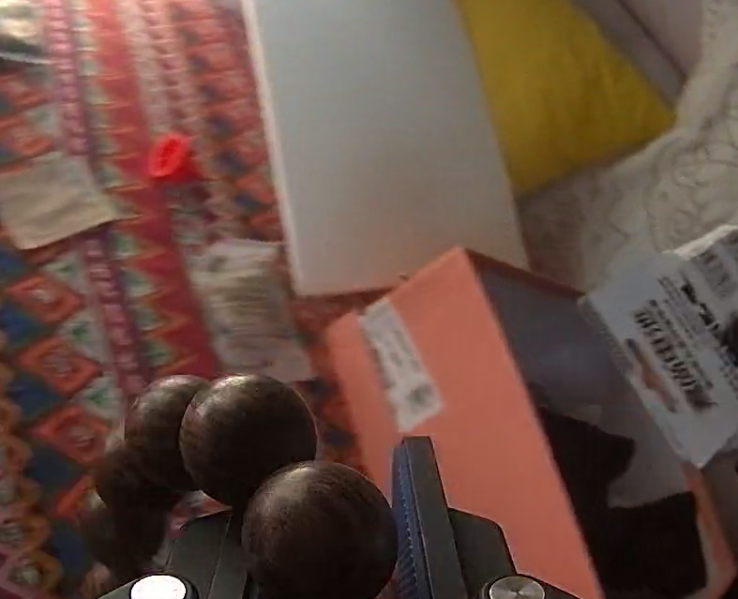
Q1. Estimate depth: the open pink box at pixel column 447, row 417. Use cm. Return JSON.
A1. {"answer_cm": 44.5}

